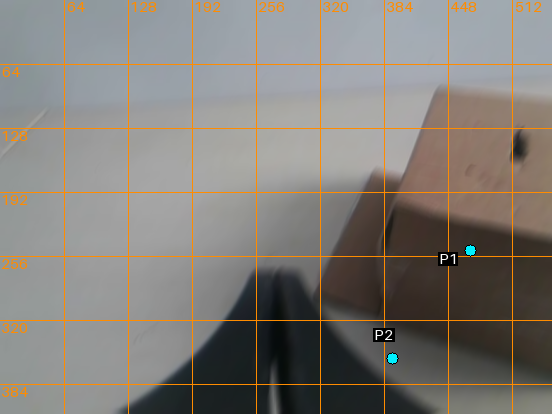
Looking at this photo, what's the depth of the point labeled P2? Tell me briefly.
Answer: The point labeled P2 is at a depth of 293 mm.
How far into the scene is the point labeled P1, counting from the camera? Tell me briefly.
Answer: The point labeled P1 appears at a camera distance of 245 mm.
